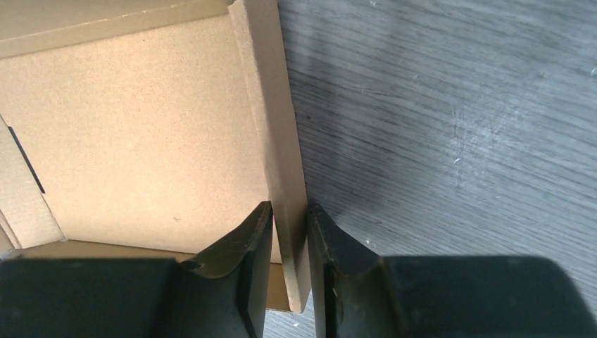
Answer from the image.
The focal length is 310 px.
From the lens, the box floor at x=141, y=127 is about 0.154m away.
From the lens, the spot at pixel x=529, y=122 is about 0.103m away.
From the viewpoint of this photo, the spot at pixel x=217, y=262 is 0.077m away.
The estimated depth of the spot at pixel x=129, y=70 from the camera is 0.142m.
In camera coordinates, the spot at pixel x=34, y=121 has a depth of 0.175m.
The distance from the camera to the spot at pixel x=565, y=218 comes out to 0.113m.
